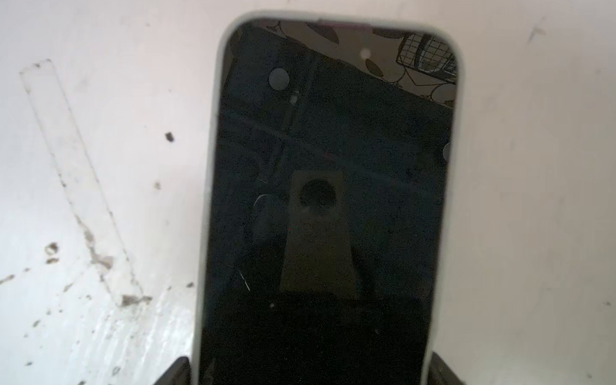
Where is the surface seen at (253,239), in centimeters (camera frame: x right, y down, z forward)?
(-1.7, 1.4, 8.7)

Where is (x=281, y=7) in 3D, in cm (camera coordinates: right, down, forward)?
(-0.9, -5.8, 10.0)

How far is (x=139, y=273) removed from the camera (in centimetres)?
9.8

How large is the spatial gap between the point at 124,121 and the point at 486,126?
0.123 m

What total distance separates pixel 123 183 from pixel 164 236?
2.2 cm

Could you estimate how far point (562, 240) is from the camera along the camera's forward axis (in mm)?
97

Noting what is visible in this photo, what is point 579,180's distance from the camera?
98mm

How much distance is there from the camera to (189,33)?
10.0 centimetres

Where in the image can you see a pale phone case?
[341,17]

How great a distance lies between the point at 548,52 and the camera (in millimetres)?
99

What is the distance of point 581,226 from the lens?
97 millimetres

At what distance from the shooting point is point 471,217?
9.8cm

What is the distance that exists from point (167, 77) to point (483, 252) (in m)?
0.121

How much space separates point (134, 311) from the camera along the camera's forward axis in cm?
9.8

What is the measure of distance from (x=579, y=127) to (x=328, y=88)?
0.280ft
